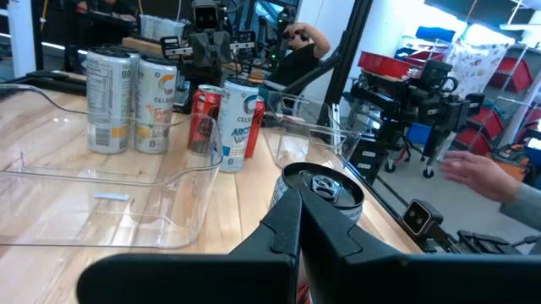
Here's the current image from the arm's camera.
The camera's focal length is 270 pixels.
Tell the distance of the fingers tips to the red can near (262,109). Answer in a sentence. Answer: I estimate 0.416 metres.
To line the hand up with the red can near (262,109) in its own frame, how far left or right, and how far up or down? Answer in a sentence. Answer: The gripper should go 0.031 metres to the left and 0.040 metres down.
